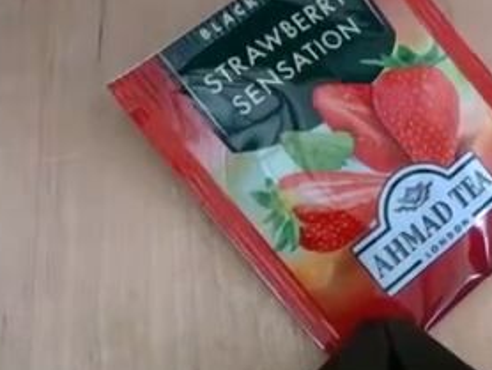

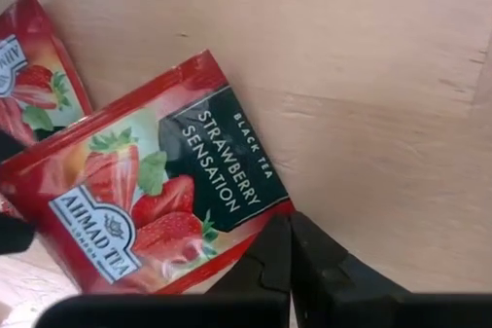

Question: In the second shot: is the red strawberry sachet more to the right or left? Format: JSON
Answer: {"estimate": "left"}

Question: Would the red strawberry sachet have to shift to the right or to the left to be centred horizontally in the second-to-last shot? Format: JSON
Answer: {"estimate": "left"}

